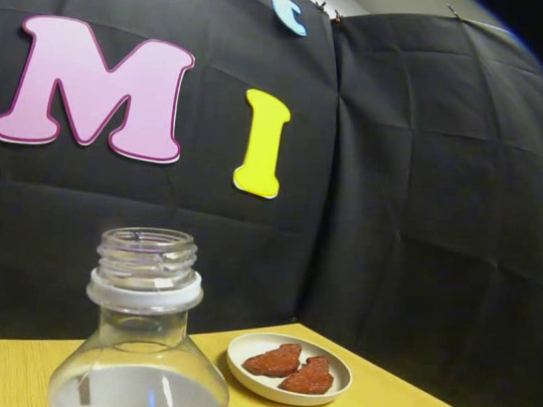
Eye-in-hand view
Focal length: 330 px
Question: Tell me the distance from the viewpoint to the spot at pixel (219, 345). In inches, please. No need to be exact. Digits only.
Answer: 19

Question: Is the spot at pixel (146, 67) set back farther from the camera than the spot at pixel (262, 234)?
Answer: No.

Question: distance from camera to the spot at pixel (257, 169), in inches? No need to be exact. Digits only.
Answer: 32

